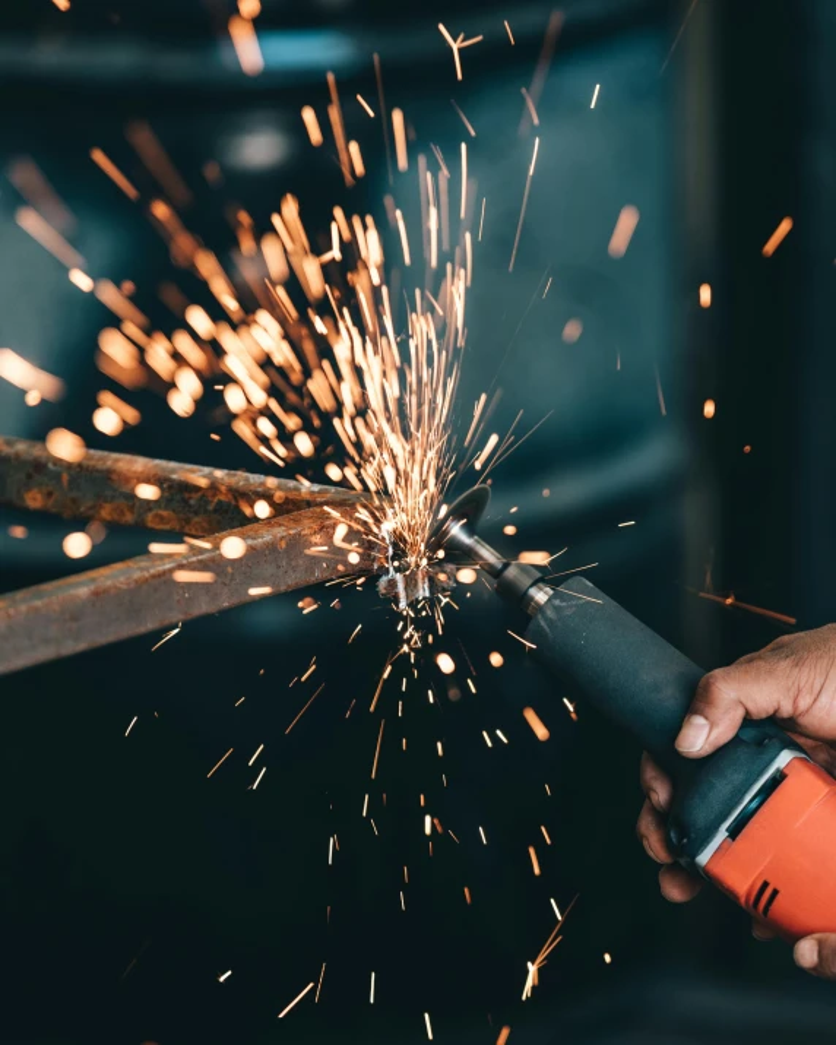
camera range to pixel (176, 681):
1206 mm
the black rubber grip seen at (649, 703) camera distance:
905 mm
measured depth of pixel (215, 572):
822 mm
